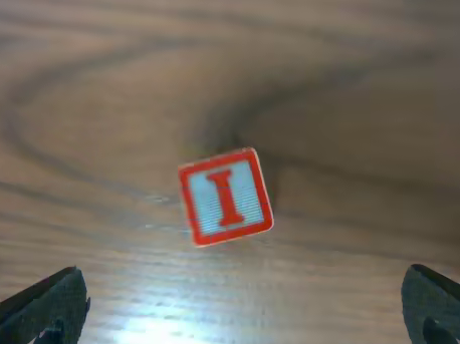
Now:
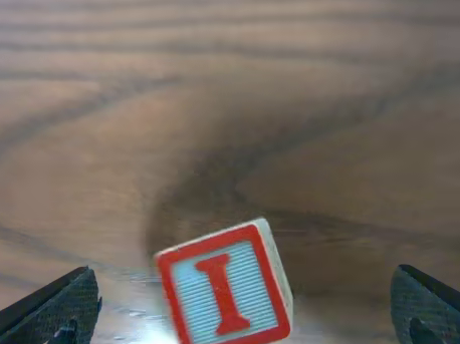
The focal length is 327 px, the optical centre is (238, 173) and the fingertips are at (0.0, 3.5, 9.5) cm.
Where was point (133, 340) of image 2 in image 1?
[151, 247]
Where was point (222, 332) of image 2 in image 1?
[223, 224]
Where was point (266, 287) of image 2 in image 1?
[257, 194]
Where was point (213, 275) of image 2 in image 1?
[219, 184]
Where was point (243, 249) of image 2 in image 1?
[243, 167]
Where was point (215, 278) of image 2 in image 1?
[221, 186]
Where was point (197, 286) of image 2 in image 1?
[207, 191]
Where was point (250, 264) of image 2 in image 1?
[247, 178]
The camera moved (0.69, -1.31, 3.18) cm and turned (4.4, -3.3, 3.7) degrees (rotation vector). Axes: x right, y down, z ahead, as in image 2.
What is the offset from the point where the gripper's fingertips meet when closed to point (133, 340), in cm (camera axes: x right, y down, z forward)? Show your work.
Match in image 1: (151, 247)
Lens distortion: small
With the camera's turn undone = (151, 247) rotated by (-4.4, 3.3, -3.7) degrees = (175, 278)
Parallax in y = 278 - 340 = -62 px
Pixels from centre = 278 - 173 = 105 px
Depth = (focal length × move down - pixels from centre × move ahead) / parallax = (327 × (-1.31) - 105 × 3.18) / (-62) = (-428.37 - 333.9) / (-62) = -762.27 / (-62) = 12.3 cm
Right of the camera = (x - centre x) × depth / focal length = (133 - 238) × 12.3 / 327 = -3.9 cm
Down from the camera = (y - centre y) × depth / focal length = (340 - 173) × 12.3 / 327 = 6.3 cm
From the fingertips = (right, down, depth) - fingertips = (-3.9, 6.3, 12.3) - (0.0, 3.5, 9.5) = (-3.9, 2.8, 2.8) cm
Between the fingers? no
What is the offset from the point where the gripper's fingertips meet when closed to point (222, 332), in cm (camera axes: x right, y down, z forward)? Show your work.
Match in image 1: (223, 224)
Lens distortion: small
With the camera's turn undone = (223, 224) rotated by (-4.4, 3.3, -3.7) degrees = (246, 250)
Parallax in y = 250 - 332 = -82 px
Pixels from centre = 250 - 173 = 77 px
Depth = (focal length × move down - pixels from centre × move ahead) / parallax = (327 × (-1.31) - 77 × 3.18) / (-82) = (-428.37 - 244.86) / (-82) = -673.23 / (-82) = 8.2 cm
Right of the camera = (x - centre x) × depth / focal length = (222 - 238) × 8.2 / 327 = -0.4 cm
Down from the camera = (y - centre y) × depth / focal length = (332 - 173) × 8.2 / 327 = 4.0 cm
From the fingertips = (right, down, depth) - fingertips = (-0.4, 4.0, 8.2) - (0.0, 3.5, 9.5) = (-0.4, 0.5, -1.3) cm
Between the fingers? yes
